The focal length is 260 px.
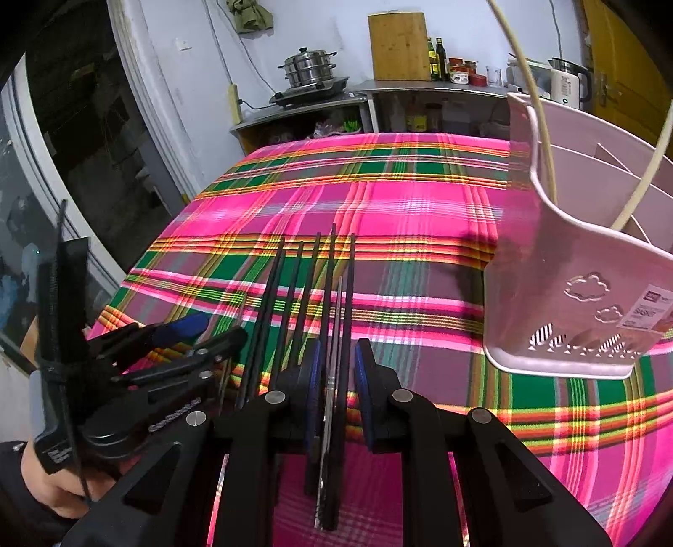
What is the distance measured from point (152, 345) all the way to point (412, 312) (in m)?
0.200

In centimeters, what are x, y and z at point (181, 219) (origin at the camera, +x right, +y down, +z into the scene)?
(-27.0, -11.1, 38.6)

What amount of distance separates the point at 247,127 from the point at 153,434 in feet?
4.956

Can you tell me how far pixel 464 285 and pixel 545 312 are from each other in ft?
0.292

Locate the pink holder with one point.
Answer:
(568, 269)

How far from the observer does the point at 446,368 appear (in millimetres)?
144

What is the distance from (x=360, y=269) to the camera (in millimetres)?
217

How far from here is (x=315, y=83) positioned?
990mm

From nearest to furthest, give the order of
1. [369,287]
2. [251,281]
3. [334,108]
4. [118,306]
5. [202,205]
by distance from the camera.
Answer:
[369,287] < [251,281] < [118,306] < [202,205] < [334,108]

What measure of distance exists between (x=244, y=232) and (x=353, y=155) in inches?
8.86

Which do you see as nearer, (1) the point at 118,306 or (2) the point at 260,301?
(2) the point at 260,301

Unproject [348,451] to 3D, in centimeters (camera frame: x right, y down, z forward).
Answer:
(0.8, 9.6, 12.5)

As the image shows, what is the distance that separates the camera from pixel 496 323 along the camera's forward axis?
0.141 meters

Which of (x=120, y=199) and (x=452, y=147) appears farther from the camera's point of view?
(x=120, y=199)

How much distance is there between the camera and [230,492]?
4.1cm

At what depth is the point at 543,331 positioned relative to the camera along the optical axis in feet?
0.335

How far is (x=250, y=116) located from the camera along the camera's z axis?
1.187 metres

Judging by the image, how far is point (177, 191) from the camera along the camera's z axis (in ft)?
5.021
